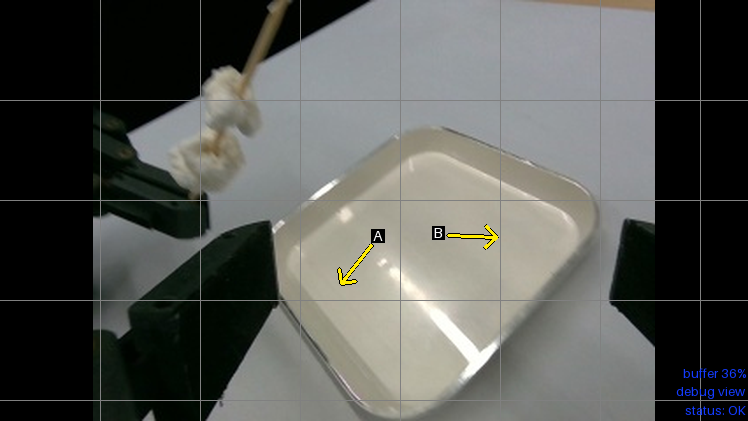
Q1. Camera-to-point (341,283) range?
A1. 8.6 inches

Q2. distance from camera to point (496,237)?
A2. 8.0 inches

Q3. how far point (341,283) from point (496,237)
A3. 3.5 inches

